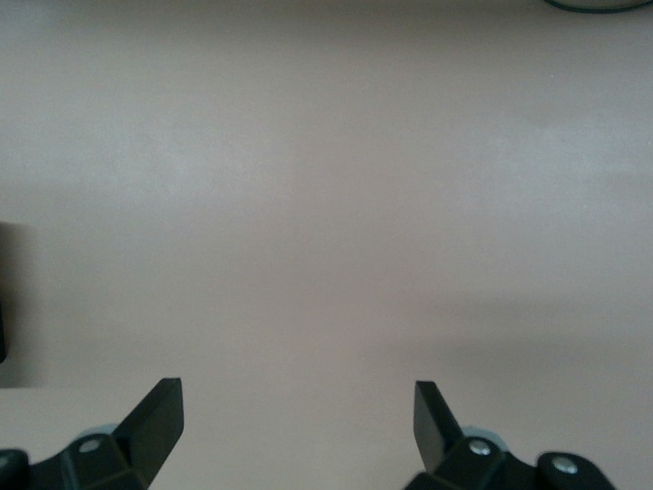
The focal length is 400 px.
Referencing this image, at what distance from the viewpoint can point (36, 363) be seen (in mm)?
604

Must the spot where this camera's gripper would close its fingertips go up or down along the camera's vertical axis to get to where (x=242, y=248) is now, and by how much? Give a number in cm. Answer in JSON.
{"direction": "up", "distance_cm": 5.7}

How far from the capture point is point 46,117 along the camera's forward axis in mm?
571

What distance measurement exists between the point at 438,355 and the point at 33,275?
0.624 meters

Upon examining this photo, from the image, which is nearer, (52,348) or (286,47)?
(286,47)

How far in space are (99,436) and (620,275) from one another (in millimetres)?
681

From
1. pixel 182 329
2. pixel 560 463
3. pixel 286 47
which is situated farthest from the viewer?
pixel 182 329

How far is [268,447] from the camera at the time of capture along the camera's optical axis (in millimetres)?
611

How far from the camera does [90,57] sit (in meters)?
0.562

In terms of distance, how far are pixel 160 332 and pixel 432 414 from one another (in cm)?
56.0

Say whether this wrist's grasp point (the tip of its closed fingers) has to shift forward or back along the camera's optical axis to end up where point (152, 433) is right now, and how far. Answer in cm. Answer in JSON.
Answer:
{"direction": "back", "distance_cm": 4.0}

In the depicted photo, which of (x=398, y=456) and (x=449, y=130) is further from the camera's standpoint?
(x=398, y=456)

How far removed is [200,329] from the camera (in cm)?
59.5

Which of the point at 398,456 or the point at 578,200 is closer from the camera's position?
the point at 578,200

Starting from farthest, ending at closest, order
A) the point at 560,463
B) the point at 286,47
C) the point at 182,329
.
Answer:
1. the point at 182,329
2. the point at 286,47
3. the point at 560,463

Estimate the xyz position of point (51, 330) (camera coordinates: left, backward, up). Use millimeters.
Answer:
(426, -599, -128)

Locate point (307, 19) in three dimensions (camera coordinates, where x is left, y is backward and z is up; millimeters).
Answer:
(30, -553, 320)

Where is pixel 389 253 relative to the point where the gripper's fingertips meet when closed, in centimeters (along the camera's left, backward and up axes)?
(-9.9, -41.7, 4.9)

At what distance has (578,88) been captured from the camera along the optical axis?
0.556 m

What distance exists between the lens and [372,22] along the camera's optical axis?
0.553 m

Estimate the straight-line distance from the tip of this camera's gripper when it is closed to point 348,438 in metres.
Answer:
0.505

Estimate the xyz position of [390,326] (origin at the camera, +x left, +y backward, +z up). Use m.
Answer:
(-0.091, -0.591, -0.119)

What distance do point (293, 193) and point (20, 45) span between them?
1.454 ft

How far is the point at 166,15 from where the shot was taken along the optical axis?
55.6cm

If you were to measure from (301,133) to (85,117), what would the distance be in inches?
12.47

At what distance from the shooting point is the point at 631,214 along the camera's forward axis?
0.571 metres

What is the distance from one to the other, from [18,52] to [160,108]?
0.712 ft
